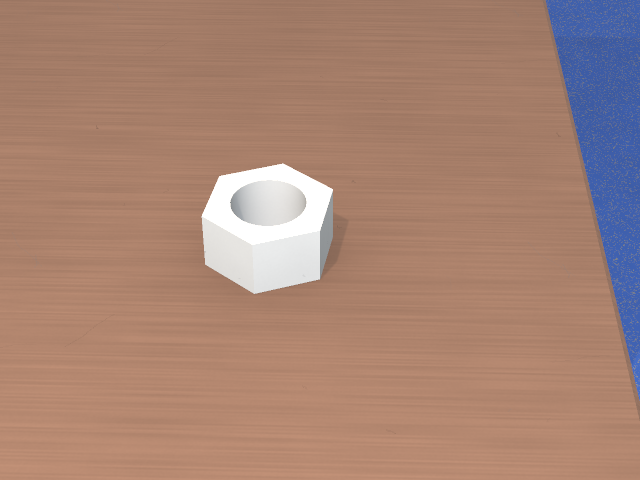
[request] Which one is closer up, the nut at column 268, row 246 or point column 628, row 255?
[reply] The nut at column 268, row 246.
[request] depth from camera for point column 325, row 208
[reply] 15.8 inches.
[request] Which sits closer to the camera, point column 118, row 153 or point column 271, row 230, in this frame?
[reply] Point column 271, row 230.
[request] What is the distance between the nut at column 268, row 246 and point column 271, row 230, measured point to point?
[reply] 0.2 inches.
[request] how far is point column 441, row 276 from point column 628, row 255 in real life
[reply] 51.6 inches.
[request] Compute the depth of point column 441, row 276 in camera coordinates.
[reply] 16.0 inches.
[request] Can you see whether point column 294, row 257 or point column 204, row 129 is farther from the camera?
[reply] Point column 204, row 129.
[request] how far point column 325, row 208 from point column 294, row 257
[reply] 0.8 inches.
